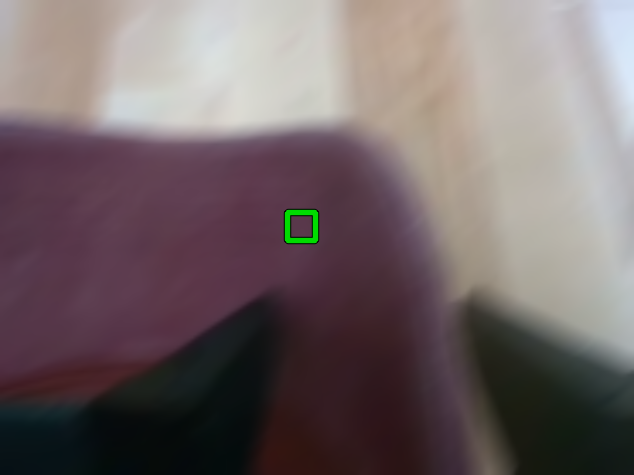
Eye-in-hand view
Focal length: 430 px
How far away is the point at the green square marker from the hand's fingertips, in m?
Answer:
0.033 m
